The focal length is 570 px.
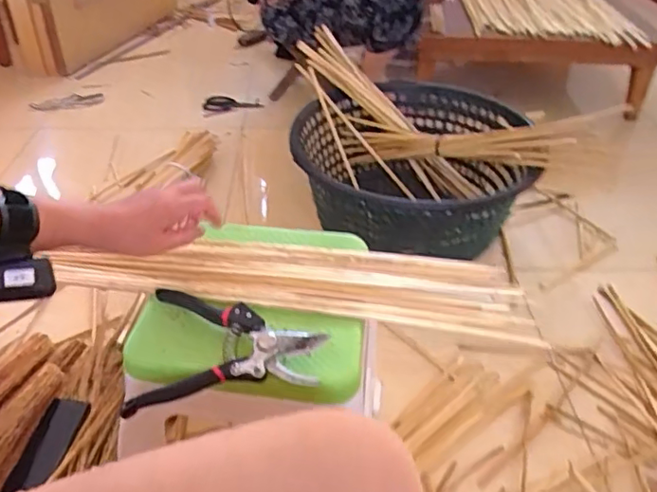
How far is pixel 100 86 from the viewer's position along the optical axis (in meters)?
1.88

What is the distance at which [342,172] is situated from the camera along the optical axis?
1.38m

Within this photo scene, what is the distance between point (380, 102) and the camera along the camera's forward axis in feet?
4.28

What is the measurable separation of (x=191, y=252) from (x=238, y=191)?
3.487ft

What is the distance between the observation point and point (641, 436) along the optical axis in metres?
0.89

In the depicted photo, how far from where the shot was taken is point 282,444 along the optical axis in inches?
14.29

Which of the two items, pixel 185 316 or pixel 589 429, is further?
pixel 589 429

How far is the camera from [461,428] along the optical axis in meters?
0.88

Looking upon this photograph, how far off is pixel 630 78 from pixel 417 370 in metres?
1.06

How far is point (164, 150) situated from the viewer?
1.50 meters

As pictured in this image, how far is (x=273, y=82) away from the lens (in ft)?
6.32

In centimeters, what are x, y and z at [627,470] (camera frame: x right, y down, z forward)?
(40.7, 30.5, 84.2)

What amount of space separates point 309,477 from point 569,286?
36.07 inches

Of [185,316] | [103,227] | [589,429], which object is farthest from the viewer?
[589,429]

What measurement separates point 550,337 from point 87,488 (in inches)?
32.69

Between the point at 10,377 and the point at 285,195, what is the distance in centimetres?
89.7

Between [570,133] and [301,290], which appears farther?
[570,133]

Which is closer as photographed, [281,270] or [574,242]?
[281,270]

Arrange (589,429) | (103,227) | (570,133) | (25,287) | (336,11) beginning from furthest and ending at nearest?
1. (336,11)
2. (570,133)
3. (589,429)
4. (103,227)
5. (25,287)

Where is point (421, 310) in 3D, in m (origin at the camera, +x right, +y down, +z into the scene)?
(0.097, 0.067, 0.619)

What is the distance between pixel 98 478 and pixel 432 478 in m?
0.54

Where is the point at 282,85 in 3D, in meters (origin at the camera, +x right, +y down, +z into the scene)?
(-0.158, -0.537, 1.851)

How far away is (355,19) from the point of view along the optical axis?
1442 mm
